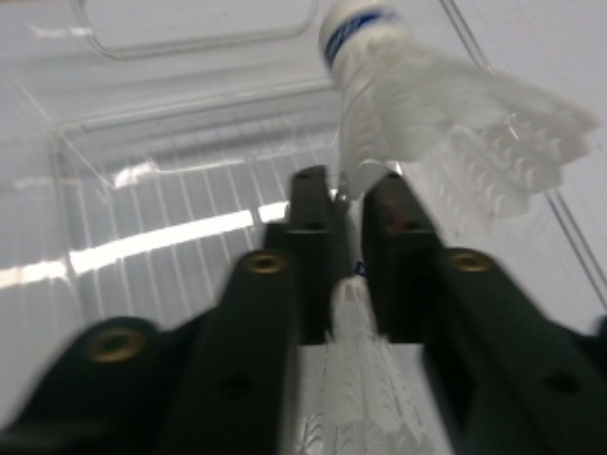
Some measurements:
depth from camera for the spot at pixel <118, 287>
(Unit: cm)

Depth: 16.7cm.

Depth to the spot at pixel <205, 82>, please. (Unit: cm)

Around 20.5cm.

Kindly provide the distance between the tray at <158, 218> and the spot at pixel <596, 154>. (Unit: cm)

That's roughly 23.4cm.

depth from camera for the spot at pixel <596, 154>
(Unit: cm)

Its depth is about 22.2cm.

